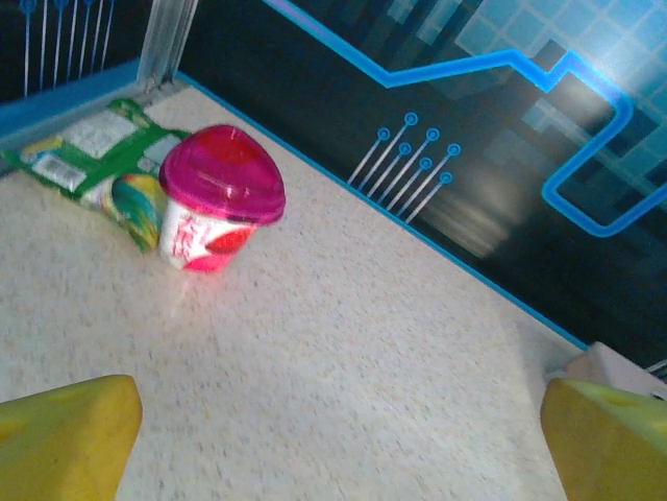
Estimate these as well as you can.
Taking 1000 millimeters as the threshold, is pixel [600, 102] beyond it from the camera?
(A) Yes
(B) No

B

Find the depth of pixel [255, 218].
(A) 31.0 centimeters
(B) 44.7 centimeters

A

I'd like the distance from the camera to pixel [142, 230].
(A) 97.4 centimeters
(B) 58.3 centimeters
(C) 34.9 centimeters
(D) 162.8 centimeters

C

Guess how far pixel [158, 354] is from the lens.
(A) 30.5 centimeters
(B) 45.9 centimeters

A

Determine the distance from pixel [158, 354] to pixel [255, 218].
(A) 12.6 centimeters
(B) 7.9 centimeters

A

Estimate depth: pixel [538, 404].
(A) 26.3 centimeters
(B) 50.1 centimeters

B

